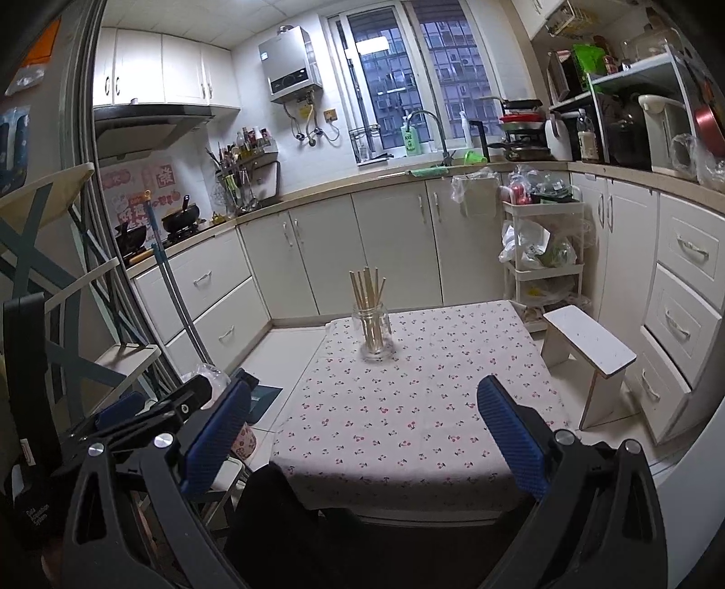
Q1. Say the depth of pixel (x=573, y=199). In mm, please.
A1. About 887 millimeters.

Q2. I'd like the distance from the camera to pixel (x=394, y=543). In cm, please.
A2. About 51.6 centimeters.

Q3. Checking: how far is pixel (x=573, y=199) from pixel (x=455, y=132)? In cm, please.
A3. About 104.0 centimeters.

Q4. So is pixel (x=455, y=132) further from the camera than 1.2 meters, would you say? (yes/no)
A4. Yes.

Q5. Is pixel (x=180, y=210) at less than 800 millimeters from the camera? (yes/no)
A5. No.

